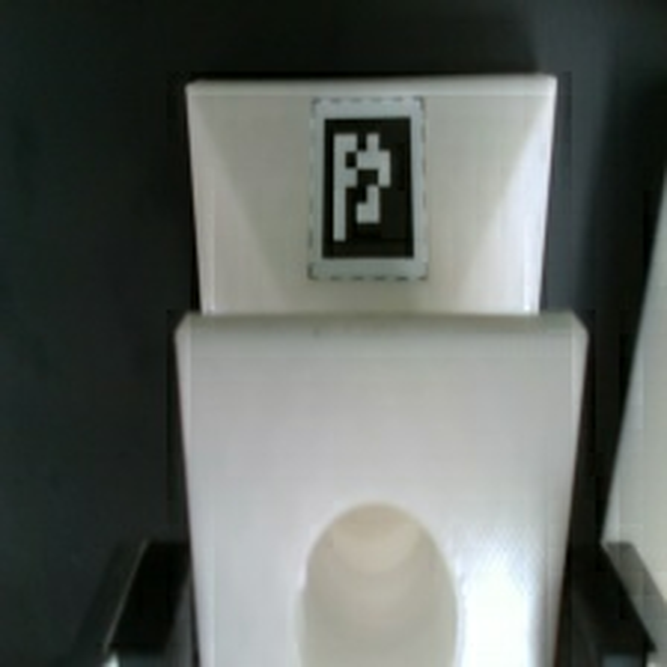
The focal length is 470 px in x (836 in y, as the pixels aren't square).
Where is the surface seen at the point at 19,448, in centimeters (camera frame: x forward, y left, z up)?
(14.4, 9.7, -2.1)

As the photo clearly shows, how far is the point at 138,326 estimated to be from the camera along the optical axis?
5.29 inches

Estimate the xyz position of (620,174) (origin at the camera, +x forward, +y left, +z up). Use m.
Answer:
(0.121, -0.072, 0.022)

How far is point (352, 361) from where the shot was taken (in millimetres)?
69

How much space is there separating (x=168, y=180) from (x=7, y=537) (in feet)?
0.29

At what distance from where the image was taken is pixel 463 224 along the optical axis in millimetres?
93

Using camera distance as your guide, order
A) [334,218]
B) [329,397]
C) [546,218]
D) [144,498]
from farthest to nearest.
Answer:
[144,498], [546,218], [334,218], [329,397]

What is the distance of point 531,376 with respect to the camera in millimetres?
69

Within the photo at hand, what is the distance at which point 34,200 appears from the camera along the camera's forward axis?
0.422 feet

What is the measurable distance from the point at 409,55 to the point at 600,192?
0.05 meters

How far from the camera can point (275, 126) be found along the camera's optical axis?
93 millimetres

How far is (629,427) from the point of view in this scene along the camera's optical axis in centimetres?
13.2

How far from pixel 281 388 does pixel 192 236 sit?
0.07 metres

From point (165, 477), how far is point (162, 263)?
3.8cm

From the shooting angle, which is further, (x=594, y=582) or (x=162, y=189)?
(x=162, y=189)

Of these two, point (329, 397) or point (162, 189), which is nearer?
point (329, 397)

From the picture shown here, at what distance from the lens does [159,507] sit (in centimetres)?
14.6

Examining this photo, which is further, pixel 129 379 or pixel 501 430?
pixel 129 379

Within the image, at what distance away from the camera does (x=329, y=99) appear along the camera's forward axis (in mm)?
91

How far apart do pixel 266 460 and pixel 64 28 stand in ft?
0.31

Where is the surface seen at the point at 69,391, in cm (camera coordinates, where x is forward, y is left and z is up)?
(13.9, 7.9, -1.1)

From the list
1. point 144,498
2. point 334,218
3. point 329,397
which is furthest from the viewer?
point 144,498

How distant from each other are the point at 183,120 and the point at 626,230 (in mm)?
117
